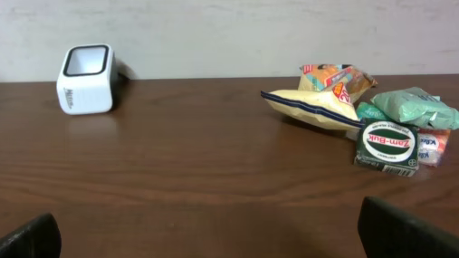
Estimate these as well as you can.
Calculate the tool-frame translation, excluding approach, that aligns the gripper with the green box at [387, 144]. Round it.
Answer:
Right by 22cm / down by 9cm.
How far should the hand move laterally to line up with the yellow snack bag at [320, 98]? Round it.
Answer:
Right by 15cm.
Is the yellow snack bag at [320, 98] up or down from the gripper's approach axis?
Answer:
Down.
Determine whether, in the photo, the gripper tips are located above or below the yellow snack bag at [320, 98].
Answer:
Below.
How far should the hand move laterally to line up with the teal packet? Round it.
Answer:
Right by 24cm.
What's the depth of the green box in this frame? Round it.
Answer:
Approx. 34cm.
